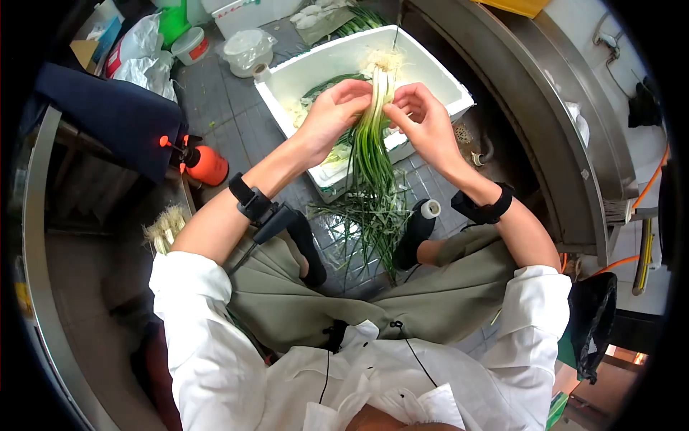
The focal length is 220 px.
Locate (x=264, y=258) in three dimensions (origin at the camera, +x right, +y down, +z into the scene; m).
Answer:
(-0.134, 0.075, 0.361)

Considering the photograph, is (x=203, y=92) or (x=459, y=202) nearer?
(x=459, y=202)

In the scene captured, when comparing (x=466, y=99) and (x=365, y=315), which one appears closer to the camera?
(x=365, y=315)

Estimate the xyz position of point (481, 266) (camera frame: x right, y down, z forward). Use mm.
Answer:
(259, 95, 340)

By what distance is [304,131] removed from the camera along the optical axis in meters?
0.249

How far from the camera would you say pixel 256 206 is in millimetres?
258

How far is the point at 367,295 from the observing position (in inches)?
31.46

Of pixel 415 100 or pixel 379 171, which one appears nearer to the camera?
pixel 415 100

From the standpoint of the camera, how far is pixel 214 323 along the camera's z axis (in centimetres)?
20.1

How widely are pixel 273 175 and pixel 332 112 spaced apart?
4.12 inches

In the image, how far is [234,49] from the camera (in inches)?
28.81

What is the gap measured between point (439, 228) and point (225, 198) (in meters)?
0.813

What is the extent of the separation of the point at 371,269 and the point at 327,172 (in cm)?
44.1

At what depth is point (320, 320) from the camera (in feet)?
1.279

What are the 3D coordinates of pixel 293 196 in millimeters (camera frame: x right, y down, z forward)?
(-187, -73, 826)

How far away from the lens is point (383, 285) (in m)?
0.800

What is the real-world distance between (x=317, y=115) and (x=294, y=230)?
1.948 ft

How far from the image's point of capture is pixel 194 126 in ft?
2.846

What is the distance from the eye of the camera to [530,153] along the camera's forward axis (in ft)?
1.980

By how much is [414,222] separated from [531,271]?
0.568 metres

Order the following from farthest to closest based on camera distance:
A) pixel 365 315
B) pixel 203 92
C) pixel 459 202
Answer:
pixel 203 92
pixel 365 315
pixel 459 202

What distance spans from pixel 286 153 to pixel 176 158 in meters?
0.610

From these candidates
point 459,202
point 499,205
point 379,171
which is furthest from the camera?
point 379,171
